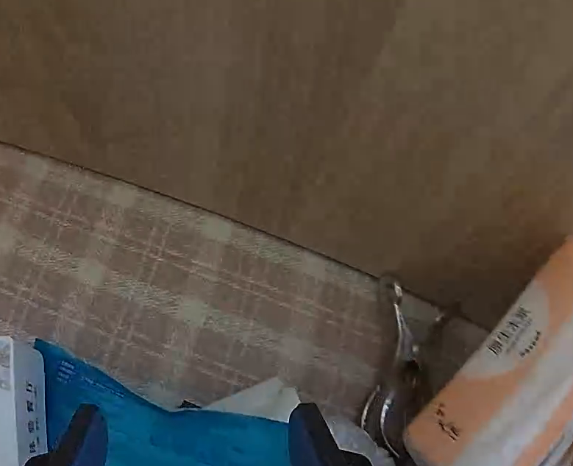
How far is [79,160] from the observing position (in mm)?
204

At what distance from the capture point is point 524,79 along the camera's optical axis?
5.20 inches

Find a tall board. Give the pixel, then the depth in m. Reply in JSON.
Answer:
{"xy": [318, 17], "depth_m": 0.137}

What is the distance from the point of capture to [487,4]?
118 millimetres

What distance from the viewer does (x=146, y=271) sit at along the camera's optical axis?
0.639 ft

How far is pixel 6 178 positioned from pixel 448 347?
24.2cm

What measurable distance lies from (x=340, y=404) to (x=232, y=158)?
0.12 m

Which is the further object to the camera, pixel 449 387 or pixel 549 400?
pixel 449 387

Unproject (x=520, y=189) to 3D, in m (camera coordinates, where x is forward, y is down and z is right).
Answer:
(0.164, -0.020, 0.094)

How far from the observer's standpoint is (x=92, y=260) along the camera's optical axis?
19.0 cm

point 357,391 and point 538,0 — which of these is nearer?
point 538,0

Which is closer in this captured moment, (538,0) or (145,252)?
(538,0)

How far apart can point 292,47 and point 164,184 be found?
0.10m

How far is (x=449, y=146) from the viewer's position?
0.527 ft

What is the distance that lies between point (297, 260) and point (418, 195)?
6.8 centimetres

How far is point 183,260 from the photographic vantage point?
7.94 inches

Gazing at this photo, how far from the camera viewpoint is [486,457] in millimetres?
123

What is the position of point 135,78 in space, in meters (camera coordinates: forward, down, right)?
(0.167, -0.064, -0.058)
